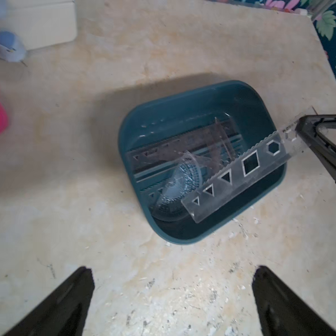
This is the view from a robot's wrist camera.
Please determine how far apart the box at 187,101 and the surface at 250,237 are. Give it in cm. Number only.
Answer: 23.6
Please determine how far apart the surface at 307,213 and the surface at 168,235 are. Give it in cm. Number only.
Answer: 33.7
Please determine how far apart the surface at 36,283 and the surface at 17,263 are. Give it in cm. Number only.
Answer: 2.9
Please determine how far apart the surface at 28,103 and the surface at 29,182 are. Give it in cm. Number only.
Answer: 9.5
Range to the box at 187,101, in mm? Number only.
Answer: 268
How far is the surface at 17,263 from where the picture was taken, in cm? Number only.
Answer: 20.9
